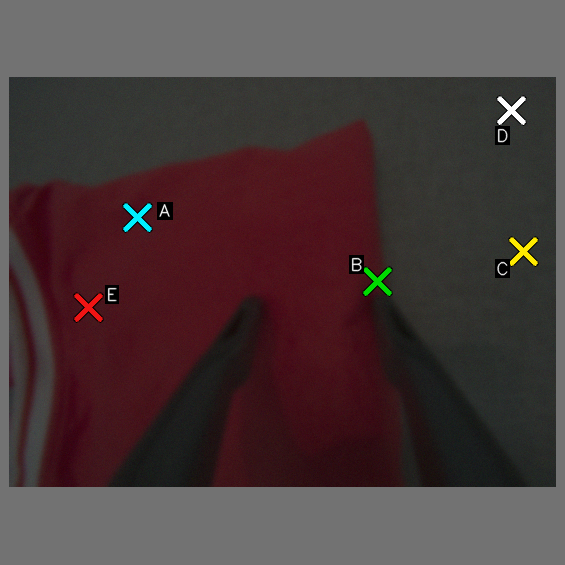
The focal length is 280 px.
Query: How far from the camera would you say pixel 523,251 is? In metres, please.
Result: 0.098 m
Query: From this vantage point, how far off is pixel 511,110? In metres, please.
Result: 0.113 m
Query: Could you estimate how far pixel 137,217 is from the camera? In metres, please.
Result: 0.176 m
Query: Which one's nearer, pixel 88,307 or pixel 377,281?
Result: pixel 377,281
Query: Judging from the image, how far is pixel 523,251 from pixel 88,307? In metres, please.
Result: 0.225 m
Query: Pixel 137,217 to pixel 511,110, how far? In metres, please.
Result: 0.205 m
